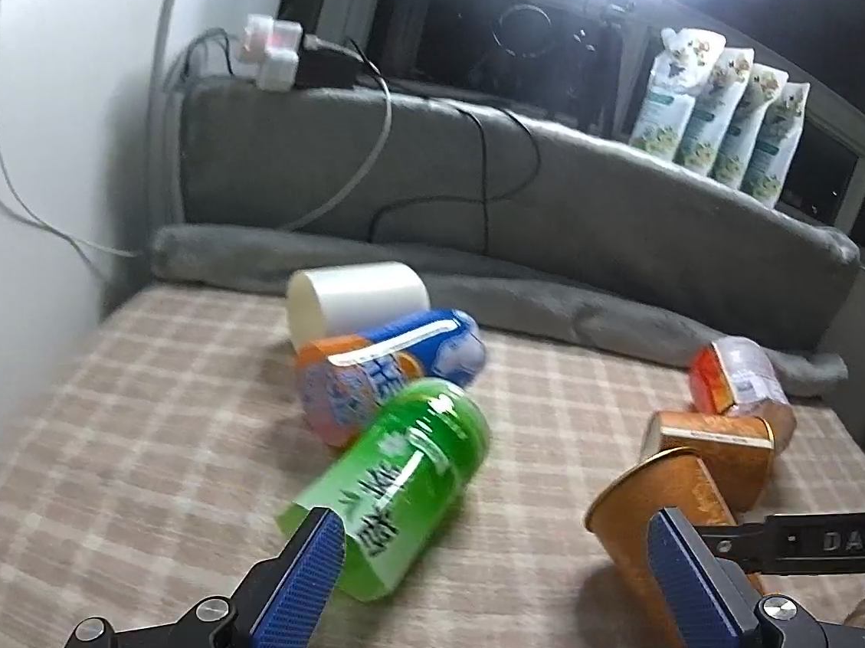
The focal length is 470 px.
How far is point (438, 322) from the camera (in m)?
0.316
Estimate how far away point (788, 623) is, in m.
0.066
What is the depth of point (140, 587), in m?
0.167
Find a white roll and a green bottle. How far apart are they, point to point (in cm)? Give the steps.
White roll: at (345, 298), depth ≈ 31.0 cm
Green bottle: at (392, 488), depth ≈ 19.9 cm
Gap across the image ≈ 12.1 cm
Depth gap = 31.0 − 19.9 = 11.1 cm
Straight-line distance = √(gap across the image² + depth gap²) = √(12.1² + 11.1²) = 16.4 cm
